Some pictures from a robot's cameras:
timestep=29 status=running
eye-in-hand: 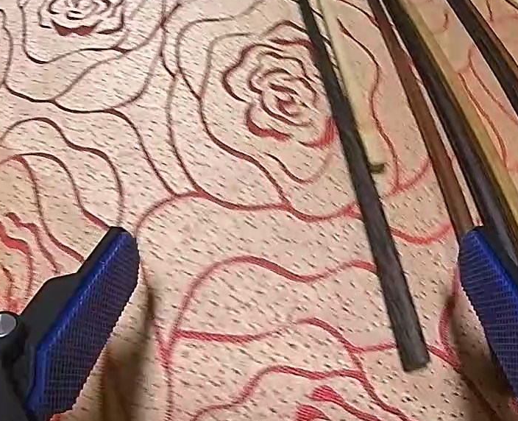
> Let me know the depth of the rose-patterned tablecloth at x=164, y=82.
19.5 centimetres
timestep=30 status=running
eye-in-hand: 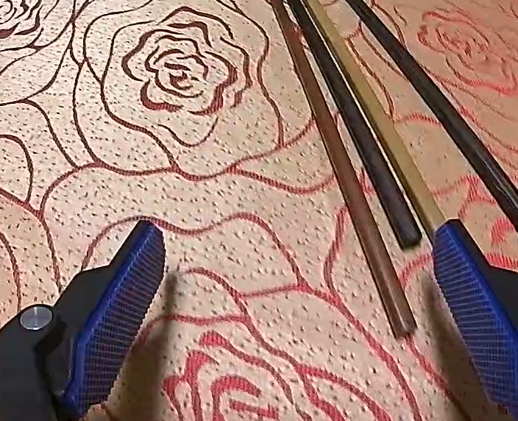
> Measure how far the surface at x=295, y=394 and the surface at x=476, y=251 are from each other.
6.3 centimetres
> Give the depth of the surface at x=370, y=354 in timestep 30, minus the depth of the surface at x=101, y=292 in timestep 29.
2.6 centimetres
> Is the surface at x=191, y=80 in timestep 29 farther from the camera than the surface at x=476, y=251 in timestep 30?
Yes
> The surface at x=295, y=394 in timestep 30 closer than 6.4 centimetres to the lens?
No
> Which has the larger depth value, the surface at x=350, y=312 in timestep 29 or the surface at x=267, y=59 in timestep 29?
The surface at x=267, y=59 in timestep 29
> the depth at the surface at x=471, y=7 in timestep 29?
21.3 centimetres
